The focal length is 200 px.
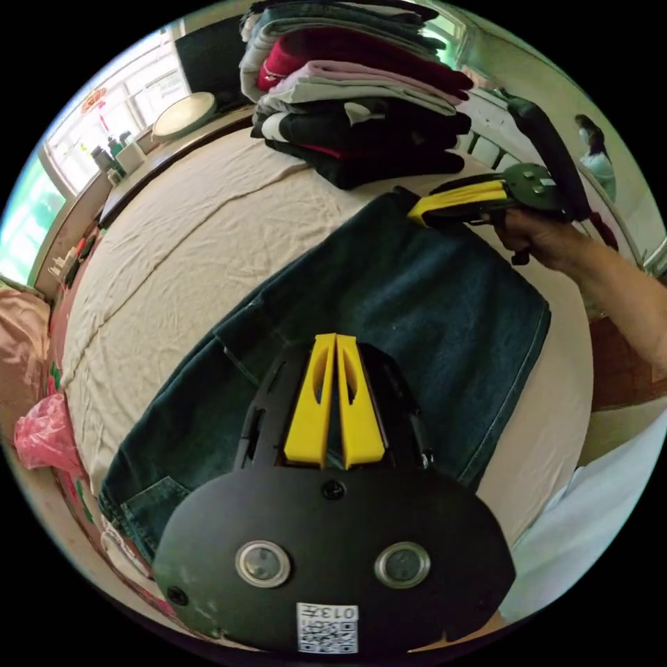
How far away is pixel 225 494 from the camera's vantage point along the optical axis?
1.61 inches

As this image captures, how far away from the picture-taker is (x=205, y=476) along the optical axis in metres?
0.128

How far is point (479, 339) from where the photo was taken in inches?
6.14

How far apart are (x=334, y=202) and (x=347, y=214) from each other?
1.17 inches

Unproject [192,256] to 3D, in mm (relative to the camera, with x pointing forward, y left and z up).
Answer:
(199, 191, 108)

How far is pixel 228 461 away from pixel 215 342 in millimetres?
107

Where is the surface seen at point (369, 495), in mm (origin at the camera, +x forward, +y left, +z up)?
(44, -9, -44)

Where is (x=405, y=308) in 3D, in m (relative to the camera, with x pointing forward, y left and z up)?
(0.163, -0.059, 0.026)

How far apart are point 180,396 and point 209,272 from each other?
0.141 metres

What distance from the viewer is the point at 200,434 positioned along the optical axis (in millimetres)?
141

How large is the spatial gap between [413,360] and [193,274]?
25.9cm

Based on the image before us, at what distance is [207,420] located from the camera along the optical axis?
0.476 ft

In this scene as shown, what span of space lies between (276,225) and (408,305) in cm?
18.1

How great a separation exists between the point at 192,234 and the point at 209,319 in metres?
0.154

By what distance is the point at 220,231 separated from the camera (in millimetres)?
209

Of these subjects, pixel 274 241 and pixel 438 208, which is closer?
pixel 438 208

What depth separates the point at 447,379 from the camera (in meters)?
0.146

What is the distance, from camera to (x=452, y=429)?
136 millimetres

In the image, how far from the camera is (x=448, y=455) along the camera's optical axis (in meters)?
0.131
